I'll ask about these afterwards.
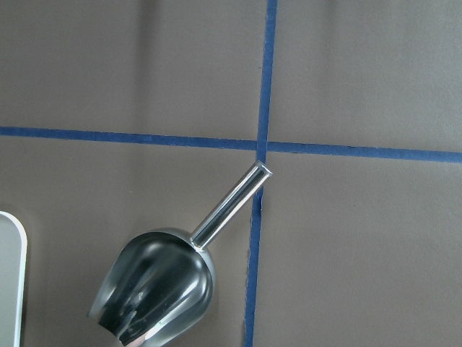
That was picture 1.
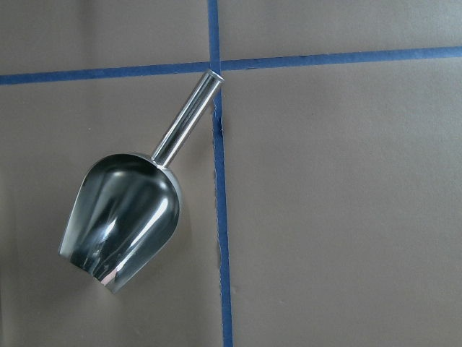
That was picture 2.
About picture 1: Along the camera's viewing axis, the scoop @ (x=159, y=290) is 315mm out.
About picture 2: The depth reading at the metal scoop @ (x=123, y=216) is 313mm.
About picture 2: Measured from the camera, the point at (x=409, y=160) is 334mm away.
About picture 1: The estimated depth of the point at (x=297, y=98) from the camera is 339mm.
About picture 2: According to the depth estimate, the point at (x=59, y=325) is 355mm from the camera.
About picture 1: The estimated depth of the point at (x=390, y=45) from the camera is 331mm.
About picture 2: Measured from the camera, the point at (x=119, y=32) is 343mm away.
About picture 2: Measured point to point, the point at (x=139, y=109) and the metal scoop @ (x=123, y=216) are 110mm apart.
